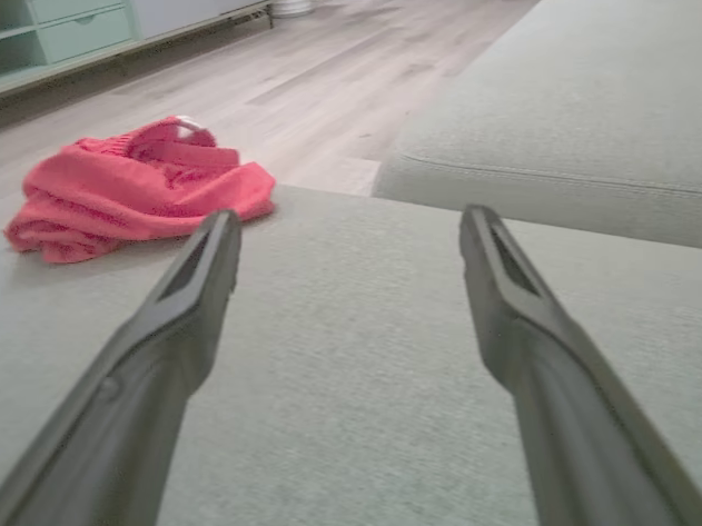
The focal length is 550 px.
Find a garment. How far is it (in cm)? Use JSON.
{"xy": [136, 185], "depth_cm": 38.2}
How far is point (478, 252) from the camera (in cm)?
9.5
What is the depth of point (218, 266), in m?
0.095
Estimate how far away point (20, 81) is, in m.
2.005
